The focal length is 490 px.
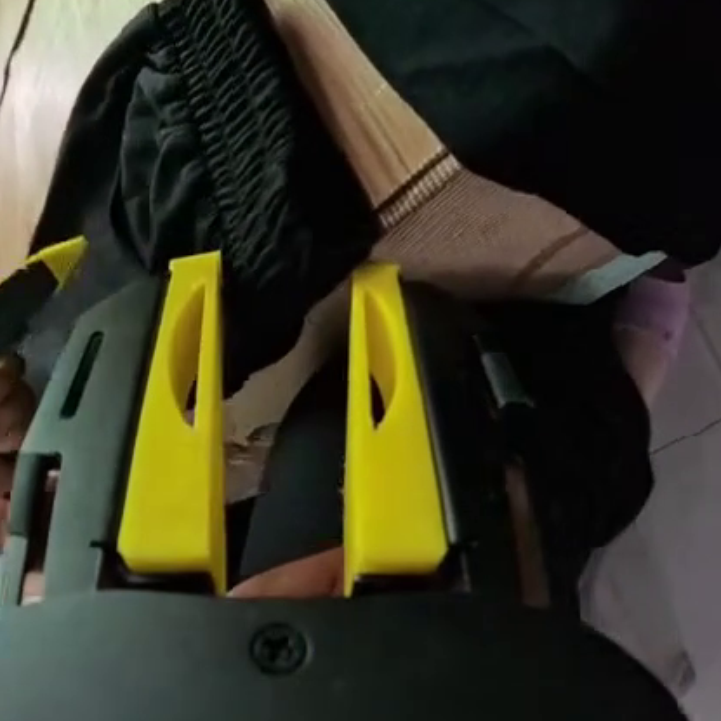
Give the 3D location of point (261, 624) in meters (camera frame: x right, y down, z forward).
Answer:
(-0.010, 0.031, 0.051)

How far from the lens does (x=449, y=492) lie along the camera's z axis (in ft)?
0.24

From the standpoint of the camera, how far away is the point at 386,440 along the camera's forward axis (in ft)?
0.26

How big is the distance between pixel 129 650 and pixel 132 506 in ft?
0.08

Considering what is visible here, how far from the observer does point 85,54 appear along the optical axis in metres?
0.34

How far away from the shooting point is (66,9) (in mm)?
387

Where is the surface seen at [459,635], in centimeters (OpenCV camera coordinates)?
(1.2, 3.2, 5.3)

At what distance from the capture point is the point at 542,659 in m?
0.05

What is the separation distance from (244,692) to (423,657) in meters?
0.02

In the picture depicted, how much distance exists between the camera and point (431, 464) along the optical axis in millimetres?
77

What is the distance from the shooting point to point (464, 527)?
6.9 centimetres

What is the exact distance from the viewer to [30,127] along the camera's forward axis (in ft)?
1.59

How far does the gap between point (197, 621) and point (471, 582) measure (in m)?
0.04

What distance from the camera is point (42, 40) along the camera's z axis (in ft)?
1.49

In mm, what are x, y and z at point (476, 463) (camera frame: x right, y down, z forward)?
(19, 17, 77)
